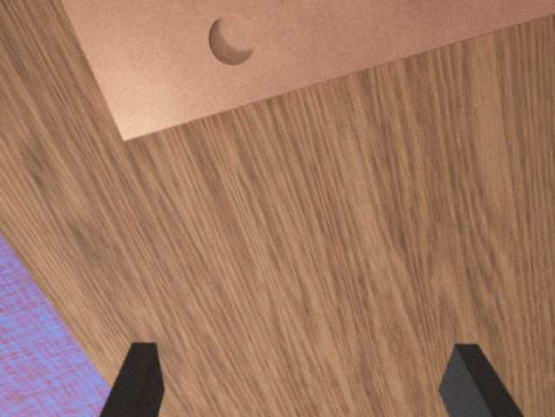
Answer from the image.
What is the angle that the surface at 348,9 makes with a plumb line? 90 deg
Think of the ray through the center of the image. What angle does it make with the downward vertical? 23 deg
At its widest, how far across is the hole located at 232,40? 1.6 centimetres
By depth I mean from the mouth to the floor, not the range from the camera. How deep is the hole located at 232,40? 0.3 centimetres
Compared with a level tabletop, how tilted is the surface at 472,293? 0 deg
